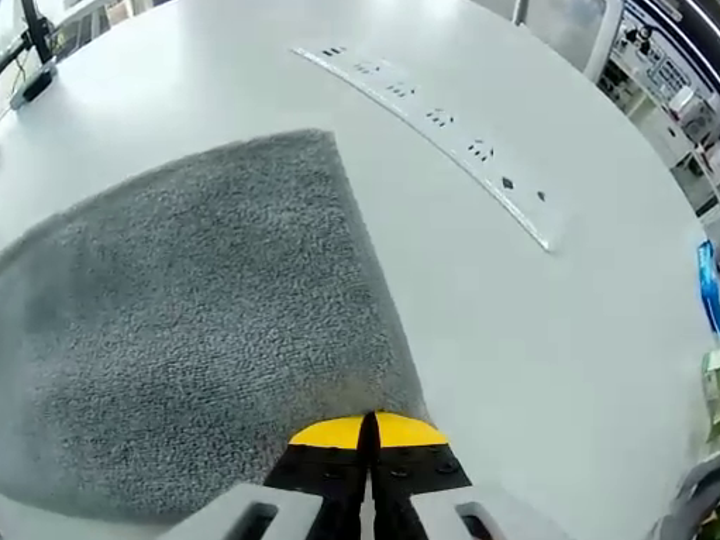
Q1. is the camera less than 2 inches away from the point at (x=178, y=401)
(yes/no)
A1. no

Q2. Work out which of the point at (x=576, y=143) and the point at (x=313, y=140) is closer to the camera.
A2. the point at (x=313, y=140)

Q3. what is distance of the point at (x=467, y=296) to the camera
(Unit: inches) A rough figure will do.
A3. 6 inches

Q4. How far is it from the point at (x=390, y=485) over to the point at (x=545, y=255) (inches)? A rough figure will do.
A4. 7 inches

